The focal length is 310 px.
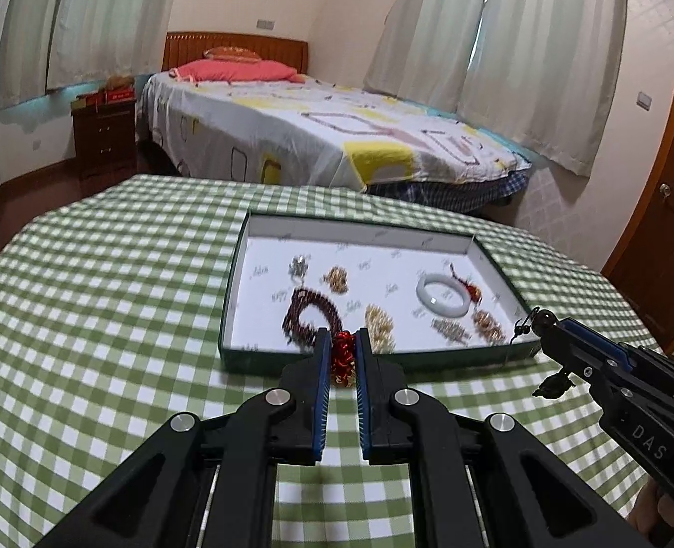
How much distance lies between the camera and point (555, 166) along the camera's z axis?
52.26 inches

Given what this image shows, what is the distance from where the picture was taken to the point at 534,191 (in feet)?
4.83

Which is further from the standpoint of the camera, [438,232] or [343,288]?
[438,232]

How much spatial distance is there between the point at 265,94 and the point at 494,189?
1.10m

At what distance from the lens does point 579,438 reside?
0.21 meters

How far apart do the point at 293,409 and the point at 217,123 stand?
3.421 feet

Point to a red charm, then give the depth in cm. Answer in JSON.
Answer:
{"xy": [342, 359], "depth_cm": 11.9}

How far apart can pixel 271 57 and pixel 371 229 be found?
8.571 feet

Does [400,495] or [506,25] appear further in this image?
[506,25]

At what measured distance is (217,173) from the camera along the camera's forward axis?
964 mm

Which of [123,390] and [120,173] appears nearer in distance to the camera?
[123,390]

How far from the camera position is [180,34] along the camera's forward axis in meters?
1.52

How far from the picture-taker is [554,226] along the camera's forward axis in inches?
56.97

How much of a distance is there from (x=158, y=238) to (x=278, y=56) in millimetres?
2660

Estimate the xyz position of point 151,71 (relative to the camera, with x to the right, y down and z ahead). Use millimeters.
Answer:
(-1337, -1419, 1523)

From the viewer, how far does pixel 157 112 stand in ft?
4.60

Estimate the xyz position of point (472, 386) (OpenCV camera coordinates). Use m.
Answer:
(0.128, 0.108, 0.257)

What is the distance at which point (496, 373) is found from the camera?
274 mm
